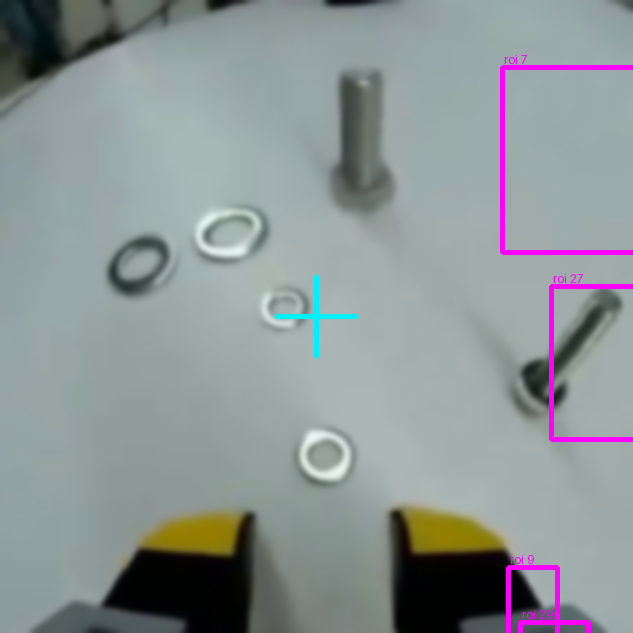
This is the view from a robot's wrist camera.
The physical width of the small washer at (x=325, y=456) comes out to 0.018 m.
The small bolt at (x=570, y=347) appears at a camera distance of 0.110 m.
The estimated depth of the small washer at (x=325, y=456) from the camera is 0.136 m.
